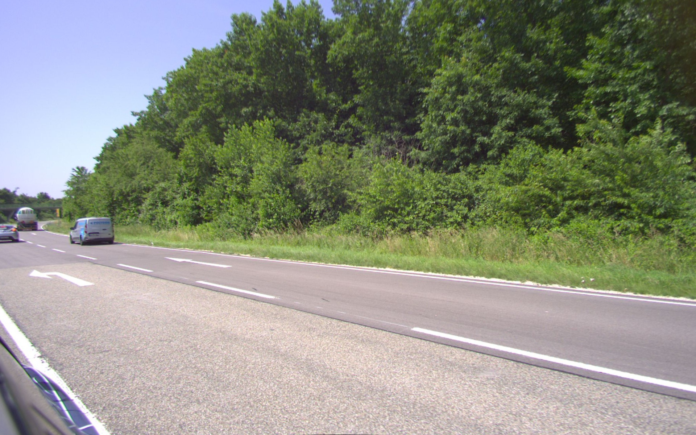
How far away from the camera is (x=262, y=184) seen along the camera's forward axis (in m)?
21.4

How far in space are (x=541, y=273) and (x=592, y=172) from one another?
566 cm

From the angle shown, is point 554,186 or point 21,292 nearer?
point 21,292

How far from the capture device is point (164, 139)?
50755 mm

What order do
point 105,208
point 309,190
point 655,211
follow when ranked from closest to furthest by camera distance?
point 655,211
point 309,190
point 105,208

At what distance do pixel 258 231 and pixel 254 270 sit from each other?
11.2m

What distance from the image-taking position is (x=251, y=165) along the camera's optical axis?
23.4m

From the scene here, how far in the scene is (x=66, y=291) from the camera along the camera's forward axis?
26.3 ft

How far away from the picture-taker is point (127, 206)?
40.0 meters

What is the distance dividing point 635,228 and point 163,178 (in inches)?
1455

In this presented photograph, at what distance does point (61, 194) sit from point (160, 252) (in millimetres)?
56888

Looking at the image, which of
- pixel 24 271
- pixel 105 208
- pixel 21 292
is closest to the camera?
pixel 21 292

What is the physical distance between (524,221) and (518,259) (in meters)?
2.00

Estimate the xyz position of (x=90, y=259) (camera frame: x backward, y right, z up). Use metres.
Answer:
(-15.98, -11.12, -1.84)

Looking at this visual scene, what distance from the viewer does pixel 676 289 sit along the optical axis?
6.73 m

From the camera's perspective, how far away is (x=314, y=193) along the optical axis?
2228 centimetres

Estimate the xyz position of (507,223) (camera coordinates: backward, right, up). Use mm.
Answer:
(-13395, 6114, -267)

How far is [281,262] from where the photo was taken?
1265 centimetres

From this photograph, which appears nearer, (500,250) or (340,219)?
(500,250)

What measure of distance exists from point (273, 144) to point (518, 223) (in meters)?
13.6

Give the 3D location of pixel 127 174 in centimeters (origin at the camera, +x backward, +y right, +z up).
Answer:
(-3995, -2376, 450)

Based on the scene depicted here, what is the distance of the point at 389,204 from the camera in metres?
16.1
